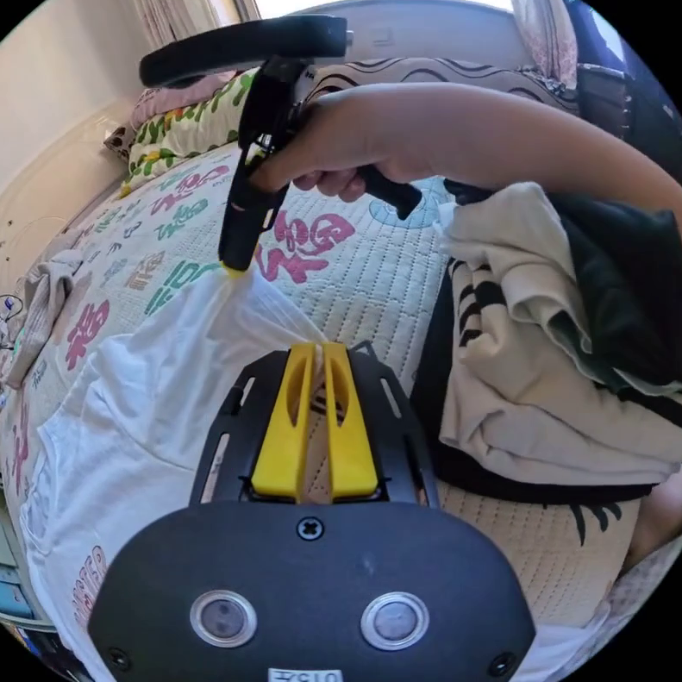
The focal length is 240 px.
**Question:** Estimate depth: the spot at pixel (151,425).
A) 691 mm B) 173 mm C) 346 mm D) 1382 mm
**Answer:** B

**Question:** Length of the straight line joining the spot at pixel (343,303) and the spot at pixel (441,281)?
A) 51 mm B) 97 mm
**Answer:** B

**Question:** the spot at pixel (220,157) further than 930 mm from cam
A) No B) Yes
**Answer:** A

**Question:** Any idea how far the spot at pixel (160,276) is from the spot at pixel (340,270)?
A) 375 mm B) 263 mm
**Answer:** B

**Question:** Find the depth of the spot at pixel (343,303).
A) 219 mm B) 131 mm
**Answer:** A

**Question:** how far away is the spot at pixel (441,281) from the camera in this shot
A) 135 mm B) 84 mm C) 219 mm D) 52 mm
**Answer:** C

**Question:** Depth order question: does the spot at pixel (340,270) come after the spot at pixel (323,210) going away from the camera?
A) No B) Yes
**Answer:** A

